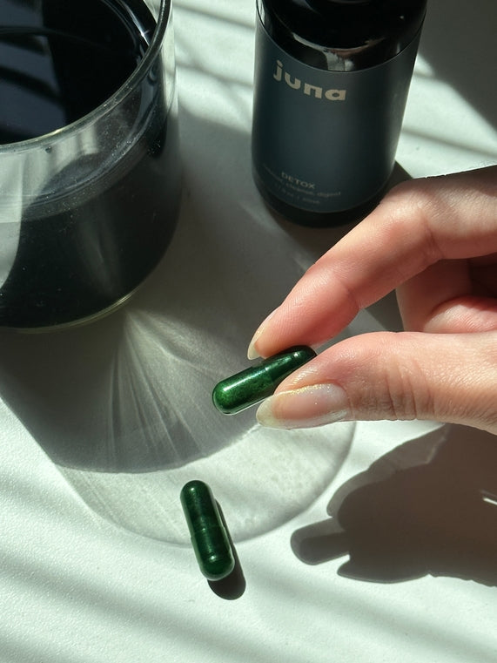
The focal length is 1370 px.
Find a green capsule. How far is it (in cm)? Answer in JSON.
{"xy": [258, 380], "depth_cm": 27.2}
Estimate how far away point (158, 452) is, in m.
0.293
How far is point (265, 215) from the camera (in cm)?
31.8
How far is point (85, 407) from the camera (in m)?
0.297
